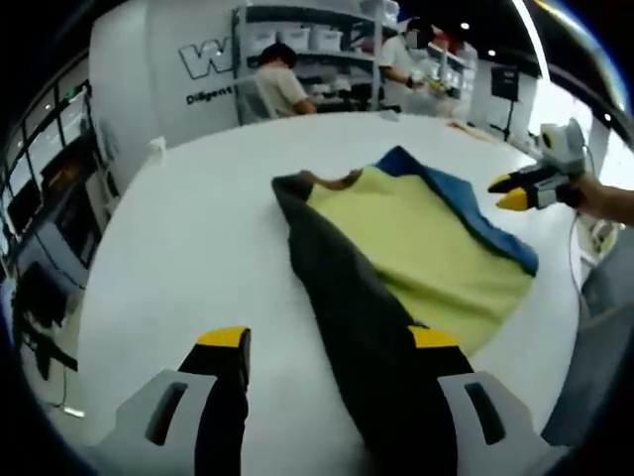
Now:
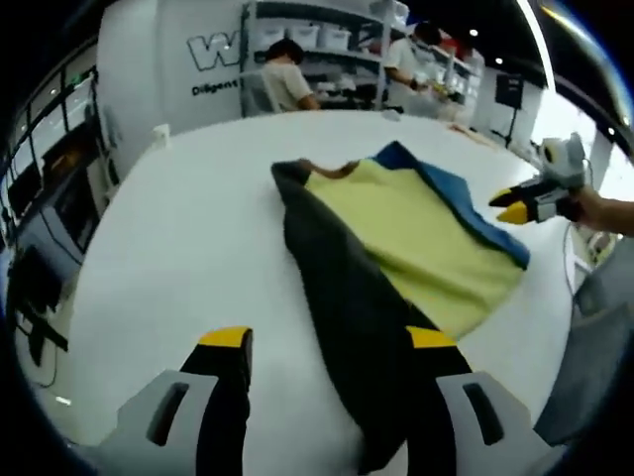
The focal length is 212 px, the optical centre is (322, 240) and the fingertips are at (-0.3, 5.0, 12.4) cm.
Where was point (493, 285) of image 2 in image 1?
[502, 296]
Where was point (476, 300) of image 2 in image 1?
[485, 313]
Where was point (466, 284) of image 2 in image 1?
[474, 298]
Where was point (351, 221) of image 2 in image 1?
[357, 238]
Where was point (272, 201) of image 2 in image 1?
[275, 220]
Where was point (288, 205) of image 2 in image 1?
[292, 225]
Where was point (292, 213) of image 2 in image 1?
[297, 233]
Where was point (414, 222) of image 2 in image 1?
[422, 234]
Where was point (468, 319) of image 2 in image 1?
[476, 334]
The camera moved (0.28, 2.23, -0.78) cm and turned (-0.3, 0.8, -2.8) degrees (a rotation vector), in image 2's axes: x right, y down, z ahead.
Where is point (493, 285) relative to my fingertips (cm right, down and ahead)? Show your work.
Match in image 1: (502, 296)
Lens distortion: too large to triangulate
Estimated depth ≈ 20.1 cm
Right of the camera ≈ 22.0 cm
Down from the camera ≈ 5.8 cm
Offset = (right, down, depth) - fingertips = (22.0, 5.8, 20.1) - (-0.3, 5.0, 12.4) = (22.3, 0.8, 7.7) cm
Would the fingertips close on that exact spot? no
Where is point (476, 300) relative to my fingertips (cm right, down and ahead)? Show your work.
Match in image 1: (485, 313)
Lens distortion: too large to triangulate
Estimated depth ≈ 18.5 cm
Right of the camera ≈ 17.5 cm
Down from the camera ≈ 6.9 cm
Offset = (right, down, depth) - fingertips = (17.5, 6.9, 18.5) - (-0.3, 5.0, 12.4) = (17.8, 1.9, 6.1) cm
Would the fingertips close on that exact spot? no
